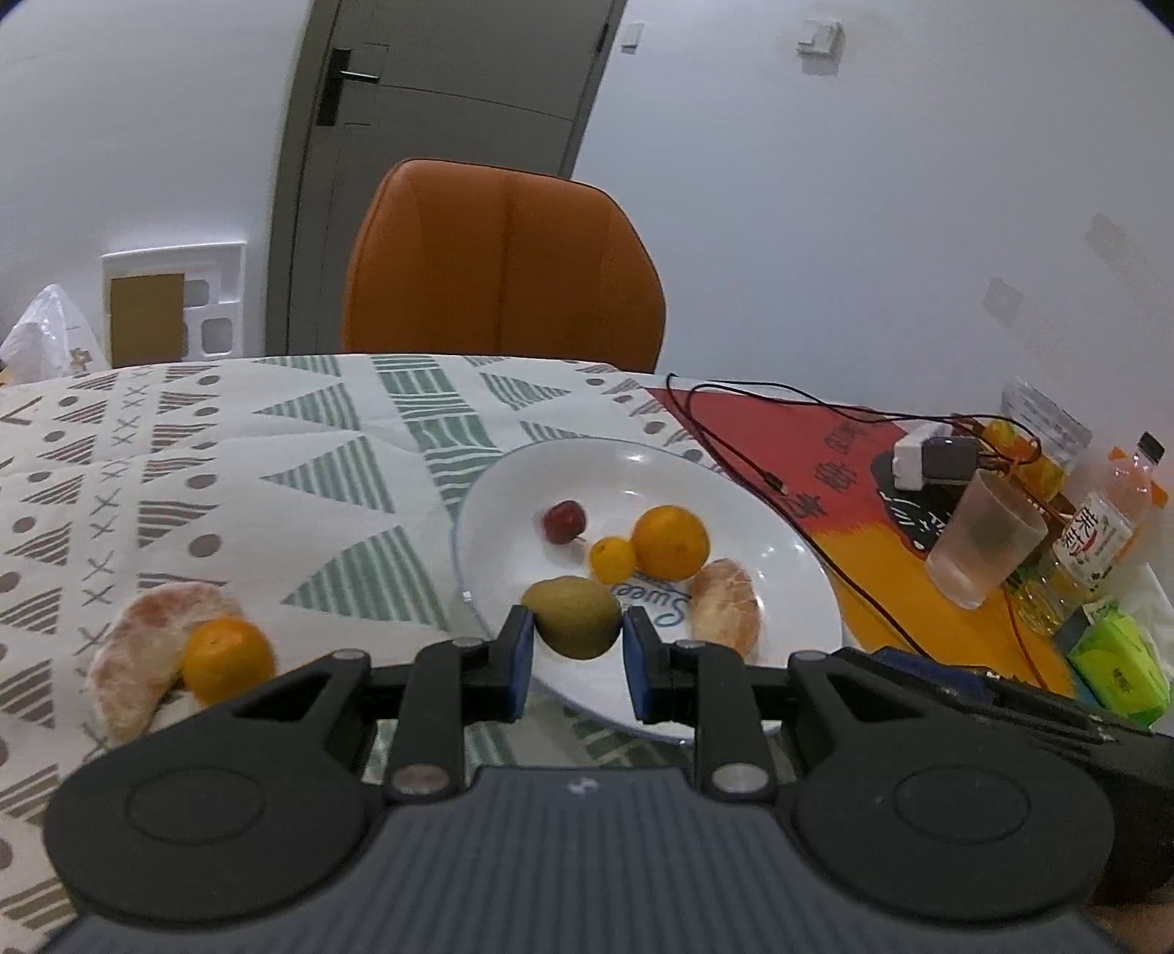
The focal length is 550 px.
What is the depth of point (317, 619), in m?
0.22
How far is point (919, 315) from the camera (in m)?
0.70
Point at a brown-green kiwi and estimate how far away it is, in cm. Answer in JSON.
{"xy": [577, 616], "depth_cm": 13.7}
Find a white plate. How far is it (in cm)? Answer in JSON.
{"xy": [660, 470], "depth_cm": 34.4}
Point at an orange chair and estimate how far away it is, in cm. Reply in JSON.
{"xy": [506, 271], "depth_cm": 71.0}
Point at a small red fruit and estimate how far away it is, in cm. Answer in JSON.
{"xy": [562, 522], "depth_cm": 29.2}
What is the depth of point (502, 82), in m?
1.24
